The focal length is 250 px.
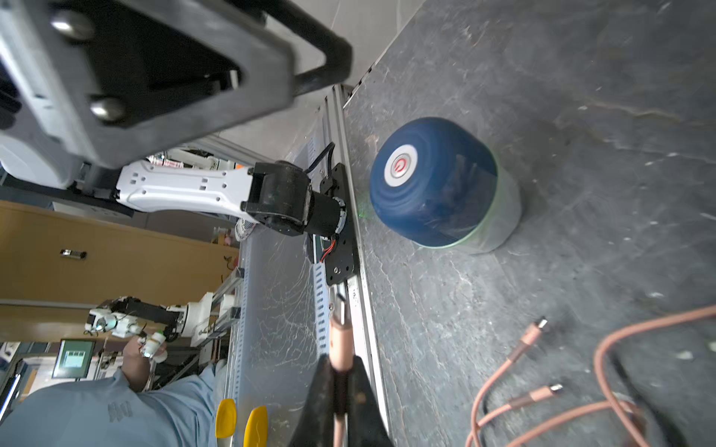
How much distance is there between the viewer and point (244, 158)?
2.197ft

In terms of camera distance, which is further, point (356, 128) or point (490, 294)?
point (356, 128)

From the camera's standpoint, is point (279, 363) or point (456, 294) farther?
point (279, 363)

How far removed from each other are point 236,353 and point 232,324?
93mm

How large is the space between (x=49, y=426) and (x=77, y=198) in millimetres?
801

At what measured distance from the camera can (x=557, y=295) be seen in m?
0.182

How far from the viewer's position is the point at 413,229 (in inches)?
7.05

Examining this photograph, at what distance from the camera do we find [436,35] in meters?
0.345

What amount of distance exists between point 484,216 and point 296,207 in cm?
22.9

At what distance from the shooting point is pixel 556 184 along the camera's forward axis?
19.8 cm

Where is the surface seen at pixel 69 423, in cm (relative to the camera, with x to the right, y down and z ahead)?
(-73.0, 49.7, 66.6)

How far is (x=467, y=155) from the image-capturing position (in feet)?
0.539

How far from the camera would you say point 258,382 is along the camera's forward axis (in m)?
0.523

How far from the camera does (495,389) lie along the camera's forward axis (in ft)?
0.653

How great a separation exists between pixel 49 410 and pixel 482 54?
1206 mm

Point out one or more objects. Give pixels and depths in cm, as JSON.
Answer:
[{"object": "navy blue grinder", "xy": [429, 186], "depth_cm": 16.1}]

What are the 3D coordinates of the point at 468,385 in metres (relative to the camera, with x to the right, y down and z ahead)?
(0.106, 0.129, 0.215)

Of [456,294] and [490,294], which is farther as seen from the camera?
[456,294]
